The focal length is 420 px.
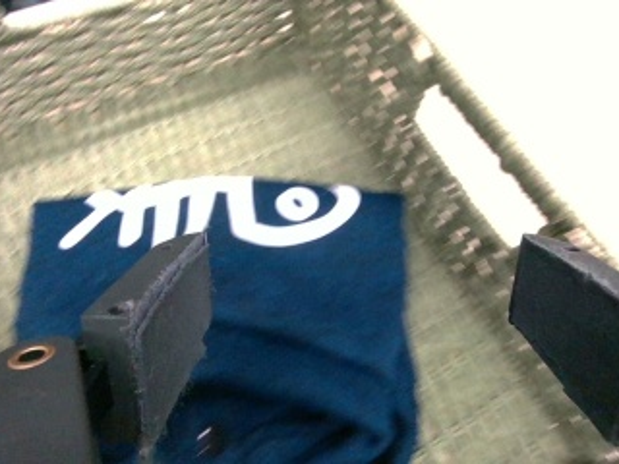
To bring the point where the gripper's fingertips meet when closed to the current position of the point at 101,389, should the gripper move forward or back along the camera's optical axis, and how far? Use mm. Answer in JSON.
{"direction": "back", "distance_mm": 48}

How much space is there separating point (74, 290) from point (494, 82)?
32.4 centimetres

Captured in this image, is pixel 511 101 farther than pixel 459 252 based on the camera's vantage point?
Yes

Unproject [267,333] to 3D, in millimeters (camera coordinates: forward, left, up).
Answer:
(214, 21, -52)

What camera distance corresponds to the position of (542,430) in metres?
0.216

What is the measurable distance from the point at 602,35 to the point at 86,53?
40.0cm

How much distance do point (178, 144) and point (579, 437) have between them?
286 millimetres

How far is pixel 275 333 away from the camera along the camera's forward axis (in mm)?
214

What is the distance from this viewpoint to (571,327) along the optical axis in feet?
0.255

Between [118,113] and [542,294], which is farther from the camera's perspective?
[118,113]

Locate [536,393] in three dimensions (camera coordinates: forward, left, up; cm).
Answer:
(22.2, -12.3, -8.8)

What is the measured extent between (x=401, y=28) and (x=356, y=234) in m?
0.113

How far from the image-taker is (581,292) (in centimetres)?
7.5

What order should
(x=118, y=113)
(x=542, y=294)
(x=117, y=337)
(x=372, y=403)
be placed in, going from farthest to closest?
(x=118, y=113)
(x=372, y=403)
(x=542, y=294)
(x=117, y=337)

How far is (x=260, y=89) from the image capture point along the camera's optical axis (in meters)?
0.299

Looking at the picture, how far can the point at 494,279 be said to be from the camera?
0.224m

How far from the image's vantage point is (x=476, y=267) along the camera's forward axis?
23.2cm

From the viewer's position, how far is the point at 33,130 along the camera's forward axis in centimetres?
27.7

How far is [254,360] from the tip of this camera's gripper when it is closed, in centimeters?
11.9

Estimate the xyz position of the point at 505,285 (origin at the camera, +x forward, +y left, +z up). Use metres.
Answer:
(0.220, -0.105, -0.028)

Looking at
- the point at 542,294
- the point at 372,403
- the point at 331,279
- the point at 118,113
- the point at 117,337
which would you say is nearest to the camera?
the point at 117,337

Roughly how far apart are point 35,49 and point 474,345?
29.8 cm

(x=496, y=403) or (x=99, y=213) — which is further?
(x=99, y=213)

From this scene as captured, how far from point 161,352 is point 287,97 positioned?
250mm

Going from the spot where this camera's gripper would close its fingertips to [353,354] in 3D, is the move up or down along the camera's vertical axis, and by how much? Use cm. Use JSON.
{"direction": "down", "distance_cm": 5.5}

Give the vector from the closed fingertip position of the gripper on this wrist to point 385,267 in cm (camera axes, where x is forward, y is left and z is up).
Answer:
(12.7, -3.0, -1.3)

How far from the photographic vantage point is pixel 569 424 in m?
0.211
